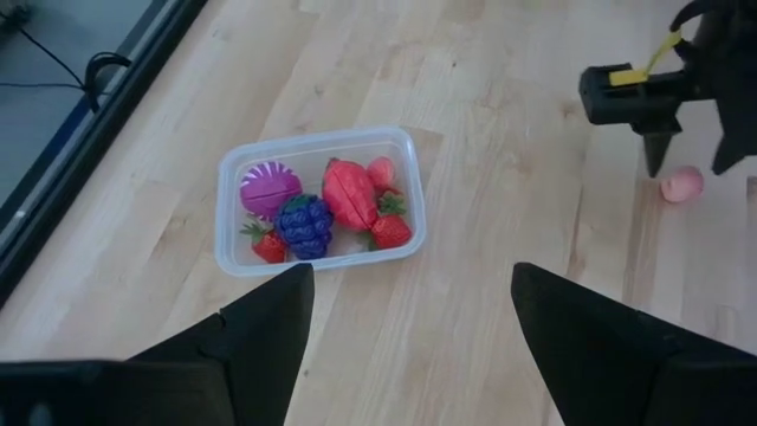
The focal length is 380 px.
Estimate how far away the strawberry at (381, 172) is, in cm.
35.5
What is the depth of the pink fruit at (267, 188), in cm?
33.5
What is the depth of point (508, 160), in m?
0.380
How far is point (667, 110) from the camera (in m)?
0.272
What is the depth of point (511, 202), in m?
0.363
